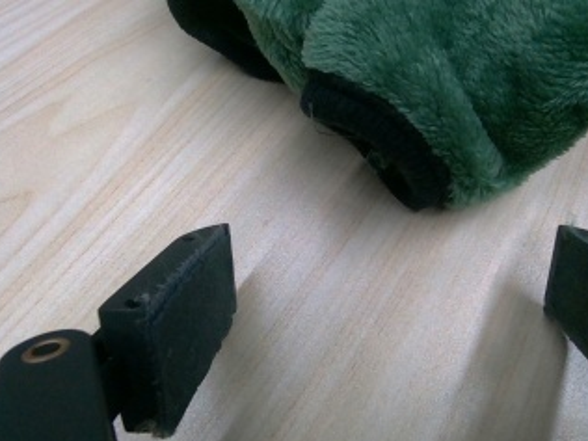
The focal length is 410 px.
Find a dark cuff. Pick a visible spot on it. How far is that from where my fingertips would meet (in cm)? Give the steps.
Where the fingertips would meet: pixel (389, 250), depth ≈ 11.4 cm
Dark cuff: pixel (337, 105), depth ≈ 8.1 cm
Ahead = object depth − fingertip depth = 8.1 − 11.4 = -3.3 cm
Right of the fingertips ≈ -1.3 cm
Down from the fingertips ≈ -3.1 cm
Straight-line distance = √(ahead² + right² + down²) = √((-3.3)² + (-1.3)² + (-3.1)²) = 4.7 cm
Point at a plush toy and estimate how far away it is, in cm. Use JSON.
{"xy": [464, 86], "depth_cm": 8.9}
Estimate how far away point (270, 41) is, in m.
0.095
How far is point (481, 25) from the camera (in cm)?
8.5
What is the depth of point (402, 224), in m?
0.115
